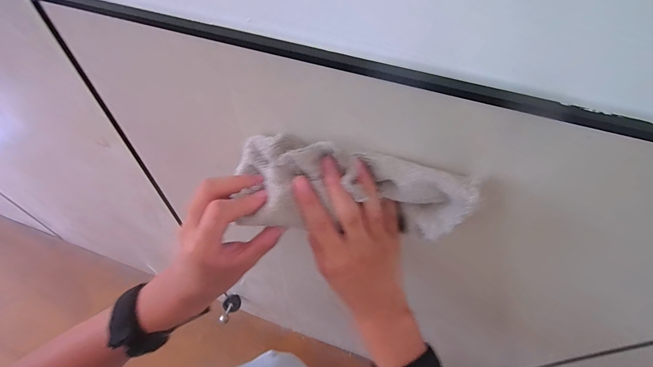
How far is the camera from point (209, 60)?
41.3cm

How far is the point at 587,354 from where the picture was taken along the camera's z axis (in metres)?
0.383

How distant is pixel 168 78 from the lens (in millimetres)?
392

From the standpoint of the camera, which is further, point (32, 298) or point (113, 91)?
point (32, 298)

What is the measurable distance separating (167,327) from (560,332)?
0.482 m

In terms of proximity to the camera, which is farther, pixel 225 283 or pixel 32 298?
pixel 32 298

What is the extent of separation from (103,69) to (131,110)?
64mm

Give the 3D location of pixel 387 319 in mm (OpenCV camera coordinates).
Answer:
(56, 125, 279)

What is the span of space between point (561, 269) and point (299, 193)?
1.278 ft

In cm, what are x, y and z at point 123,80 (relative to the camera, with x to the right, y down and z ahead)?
(-23.3, -11.8, 34.9)

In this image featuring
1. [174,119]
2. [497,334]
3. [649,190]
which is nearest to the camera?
[649,190]

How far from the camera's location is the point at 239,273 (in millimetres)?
279

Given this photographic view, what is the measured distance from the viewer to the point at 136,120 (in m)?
0.390

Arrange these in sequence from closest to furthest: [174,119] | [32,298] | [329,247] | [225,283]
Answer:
[329,247], [225,283], [174,119], [32,298]

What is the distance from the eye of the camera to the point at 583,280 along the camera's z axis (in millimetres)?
381

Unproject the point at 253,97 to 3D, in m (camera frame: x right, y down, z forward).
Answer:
(-0.116, -0.138, 0.485)

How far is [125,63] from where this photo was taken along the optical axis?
1.112ft

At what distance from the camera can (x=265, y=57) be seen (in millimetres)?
455

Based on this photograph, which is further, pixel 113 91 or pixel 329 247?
pixel 113 91

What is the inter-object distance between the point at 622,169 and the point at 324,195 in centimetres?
36.0

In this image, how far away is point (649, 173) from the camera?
0.327m

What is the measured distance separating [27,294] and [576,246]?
143.1 centimetres

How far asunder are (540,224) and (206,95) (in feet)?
1.694
